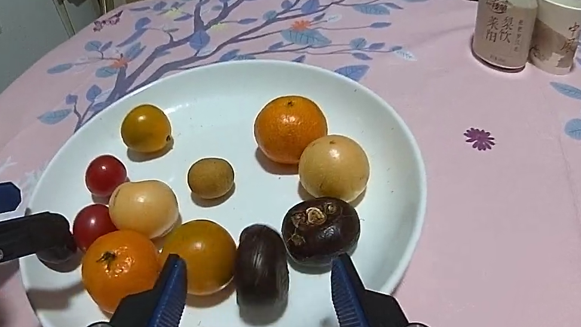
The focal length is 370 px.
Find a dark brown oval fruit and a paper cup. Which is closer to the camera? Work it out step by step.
Dark brown oval fruit: at (262, 274), depth ≈ 15.9 cm
Paper cup: at (557, 29), depth ≈ 26.4 cm
Compare the depths: 15.9 < 26.4
Answer: dark brown oval fruit
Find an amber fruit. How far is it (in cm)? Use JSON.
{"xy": [202, 254], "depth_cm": 16.8}
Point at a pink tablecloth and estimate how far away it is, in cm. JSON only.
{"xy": [528, 182], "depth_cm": 21.2}
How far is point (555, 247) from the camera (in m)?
0.173
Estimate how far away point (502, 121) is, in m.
0.261
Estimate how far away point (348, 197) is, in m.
0.204
